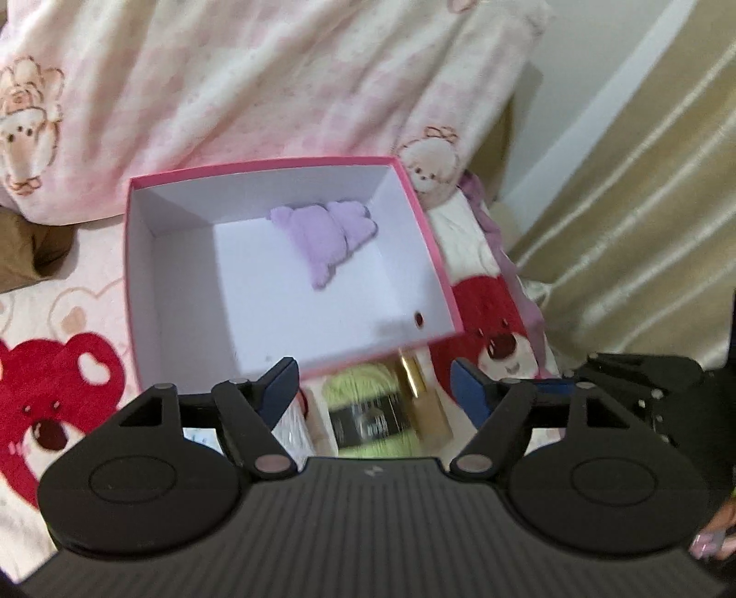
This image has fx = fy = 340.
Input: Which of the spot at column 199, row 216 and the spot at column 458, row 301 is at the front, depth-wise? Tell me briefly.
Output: The spot at column 199, row 216, it seems.
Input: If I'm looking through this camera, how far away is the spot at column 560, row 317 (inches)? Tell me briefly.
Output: Maybe 29.4 inches.
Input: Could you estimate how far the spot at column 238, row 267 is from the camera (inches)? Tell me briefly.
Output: Close to 14.3 inches.
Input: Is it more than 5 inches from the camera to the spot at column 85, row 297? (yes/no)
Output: yes
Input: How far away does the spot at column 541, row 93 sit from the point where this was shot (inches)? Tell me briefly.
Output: 24.2 inches or so.
